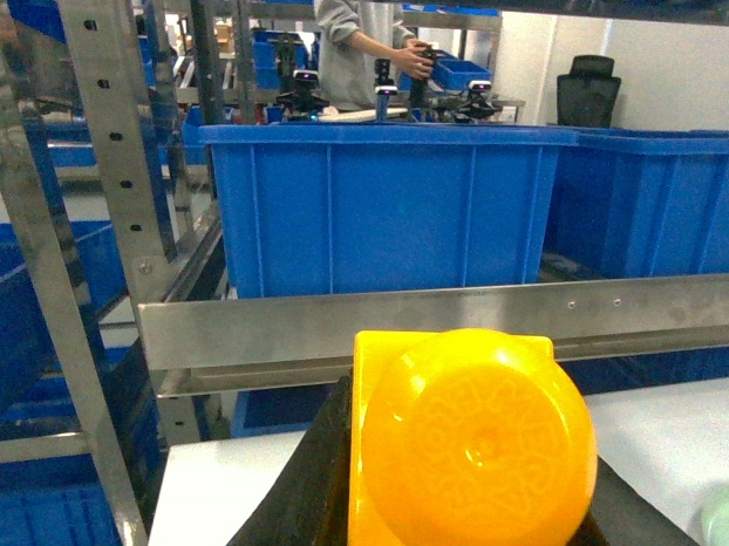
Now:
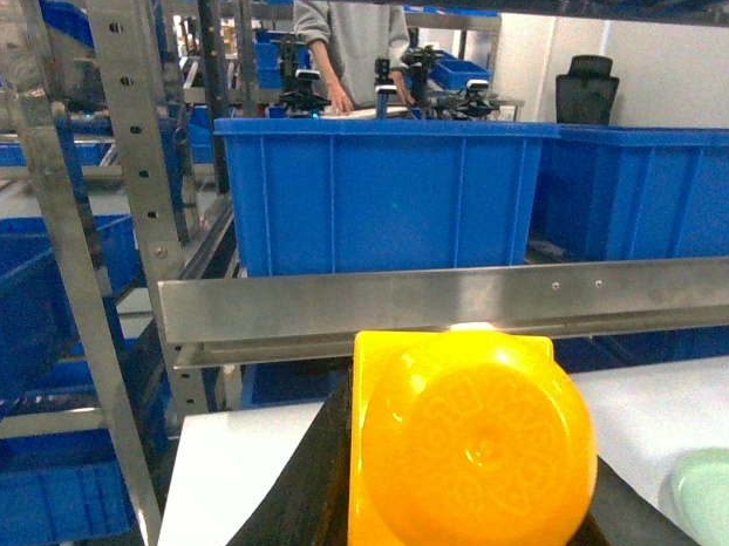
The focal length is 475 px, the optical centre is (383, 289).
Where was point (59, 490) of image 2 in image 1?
[42, 513]
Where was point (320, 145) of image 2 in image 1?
[316, 154]
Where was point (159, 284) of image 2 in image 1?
[141, 306]
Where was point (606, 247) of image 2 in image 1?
[624, 263]
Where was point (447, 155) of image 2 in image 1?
[455, 164]
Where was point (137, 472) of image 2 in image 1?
[123, 499]
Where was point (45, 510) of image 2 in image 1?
[27, 534]
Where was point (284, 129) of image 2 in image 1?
[276, 137]
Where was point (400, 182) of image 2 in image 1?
[404, 194]
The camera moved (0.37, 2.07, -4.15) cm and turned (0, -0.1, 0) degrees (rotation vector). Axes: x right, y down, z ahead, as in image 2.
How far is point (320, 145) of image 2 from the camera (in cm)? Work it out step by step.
In image 1: (316, 154)
Lens distortion: small
Corrected for the turn = (316, 154) rotated by (0, 0.1, 0) degrees = (317, 154)
Shift in y = 154 - 145 = 9 px, too small to triangulate
Depth by eye ≈ 44.8 cm
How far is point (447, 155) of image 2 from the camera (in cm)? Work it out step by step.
In image 1: (455, 164)
Lens distortion: small
Corrected for the turn = (455, 164) rotated by (0, 0.1, 0) degrees = (456, 164)
Shift in x = 456 - 447 = 9 px, too small to triangulate
Depth by eye ≈ 47.4 cm
